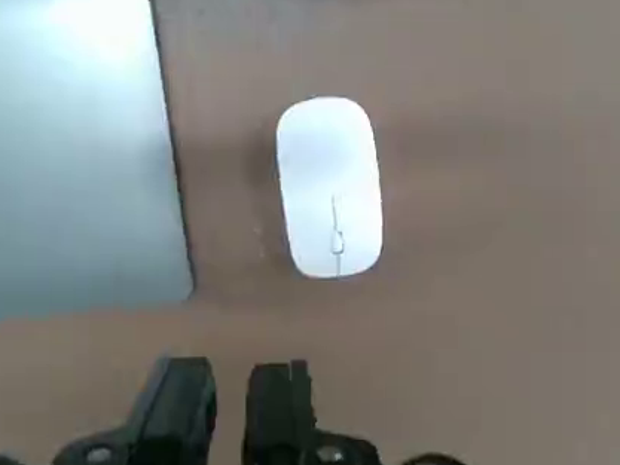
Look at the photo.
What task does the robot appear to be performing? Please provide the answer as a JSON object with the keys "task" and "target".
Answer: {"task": "possibly reaching for an object on the table", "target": "computer mouse"}
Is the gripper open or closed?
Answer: The gripper is partly open, with a gap between its fingers.
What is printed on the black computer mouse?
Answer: The mouse is white, not black.
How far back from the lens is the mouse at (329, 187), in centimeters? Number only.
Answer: 34.8
